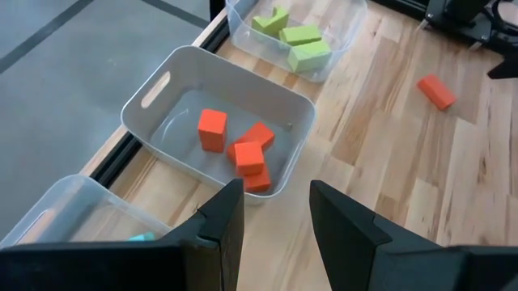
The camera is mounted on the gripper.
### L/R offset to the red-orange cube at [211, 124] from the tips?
0.069 m left

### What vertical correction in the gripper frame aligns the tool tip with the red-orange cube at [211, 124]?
0.024 m down

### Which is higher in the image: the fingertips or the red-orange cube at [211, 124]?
the red-orange cube at [211, 124]

